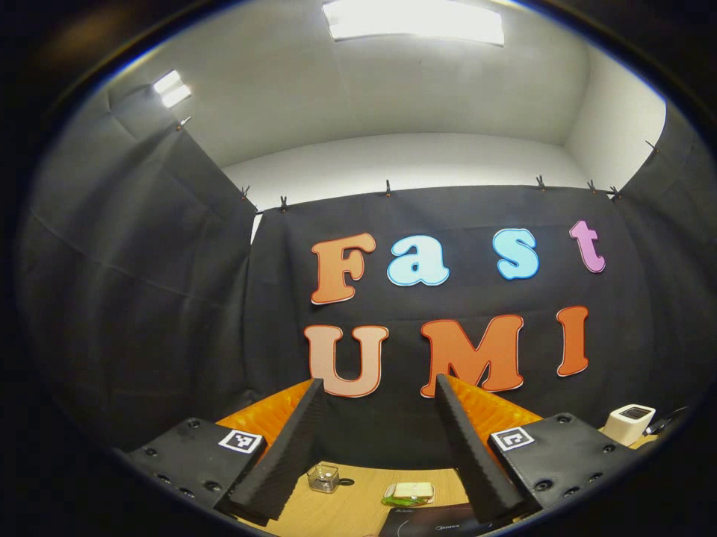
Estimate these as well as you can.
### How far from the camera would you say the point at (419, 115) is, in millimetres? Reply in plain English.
The point at (419, 115) lies at roughly 1961 millimetres from the camera.

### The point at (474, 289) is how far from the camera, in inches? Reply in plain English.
From where the picture was taken, the point at (474, 289) is about 26.7 inches away.

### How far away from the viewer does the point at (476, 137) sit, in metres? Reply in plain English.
The distance between the lens and the point at (476, 137) is 1.977 metres.

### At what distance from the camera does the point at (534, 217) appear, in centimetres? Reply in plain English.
The estimated depth of the point at (534, 217) from the camera is 71.1 centimetres.

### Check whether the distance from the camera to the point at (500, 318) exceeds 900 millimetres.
no

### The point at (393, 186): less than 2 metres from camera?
yes

